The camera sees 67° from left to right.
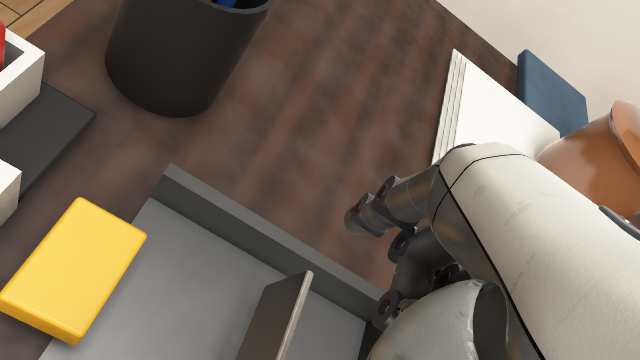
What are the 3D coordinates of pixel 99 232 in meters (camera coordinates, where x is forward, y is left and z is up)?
(0.291, 0.132, -0.032)

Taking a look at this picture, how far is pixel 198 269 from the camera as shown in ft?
1.165

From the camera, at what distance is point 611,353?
0.069m

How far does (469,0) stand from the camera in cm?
104.5

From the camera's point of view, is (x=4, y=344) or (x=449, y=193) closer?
(x=449, y=193)

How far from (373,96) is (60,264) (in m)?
0.397

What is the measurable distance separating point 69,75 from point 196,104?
0.099 metres

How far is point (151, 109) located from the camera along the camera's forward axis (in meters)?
0.398

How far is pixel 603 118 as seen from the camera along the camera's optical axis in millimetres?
586

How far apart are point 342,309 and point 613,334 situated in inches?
13.59

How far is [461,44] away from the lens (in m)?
0.756

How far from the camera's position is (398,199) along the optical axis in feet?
0.552

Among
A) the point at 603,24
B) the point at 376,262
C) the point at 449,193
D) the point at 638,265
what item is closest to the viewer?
the point at 638,265

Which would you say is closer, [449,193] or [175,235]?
[449,193]

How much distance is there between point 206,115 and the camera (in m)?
0.435

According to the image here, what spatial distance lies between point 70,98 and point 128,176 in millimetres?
71

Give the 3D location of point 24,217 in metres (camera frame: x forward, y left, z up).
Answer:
(0.318, 0.194, -0.025)

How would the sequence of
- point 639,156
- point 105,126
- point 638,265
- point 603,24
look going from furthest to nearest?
point 603,24
point 639,156
point 105,126
point 638,265

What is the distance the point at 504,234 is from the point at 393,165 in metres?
0.440

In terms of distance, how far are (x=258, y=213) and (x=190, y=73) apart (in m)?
0.128

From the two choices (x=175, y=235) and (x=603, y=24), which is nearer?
(x=175, y=235)

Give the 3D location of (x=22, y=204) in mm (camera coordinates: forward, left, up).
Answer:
(322, 197, -16)

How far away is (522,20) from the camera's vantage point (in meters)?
1.044
